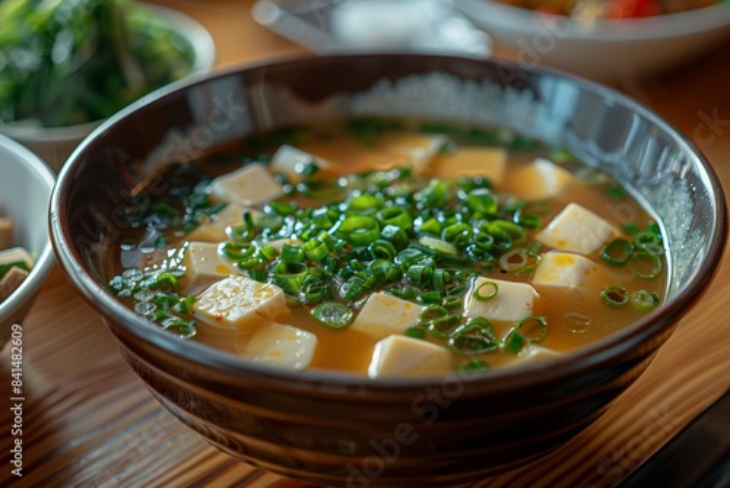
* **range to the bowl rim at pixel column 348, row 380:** 29 cm
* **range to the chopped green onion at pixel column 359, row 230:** 39 cm
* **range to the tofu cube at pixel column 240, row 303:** 36 cm
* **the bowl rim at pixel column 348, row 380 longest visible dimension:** 14 cm
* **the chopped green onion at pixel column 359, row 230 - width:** 1 cm
